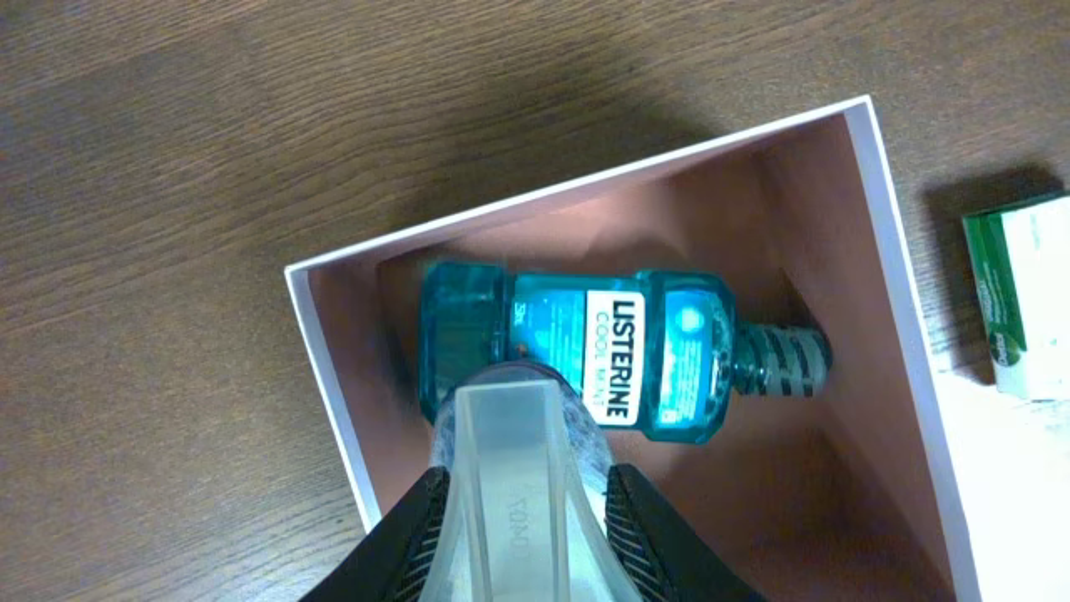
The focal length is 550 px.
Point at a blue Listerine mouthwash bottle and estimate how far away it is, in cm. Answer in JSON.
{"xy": [644, 340], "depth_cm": 22.9}
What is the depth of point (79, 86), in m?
0.261
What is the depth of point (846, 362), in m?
0.224
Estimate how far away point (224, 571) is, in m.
0.282
